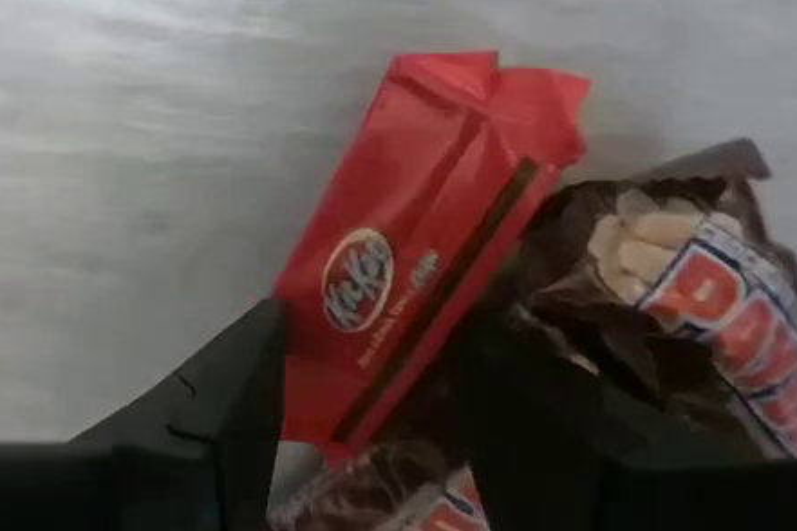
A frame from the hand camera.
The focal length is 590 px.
Suppose a pointer is wrongly resting on the red bar at x=414, y=286 instead of the brown bar at x=714, y=329. To fix it, should it slide left or right in the picture?
Options: right | left
Answer:
right
If a person has spotted the red bar at x=414, y=286, is looking leftward in the picture the right advice for finding the brown bar at x=714, y=329?
Options: no | yes
Answer:
no
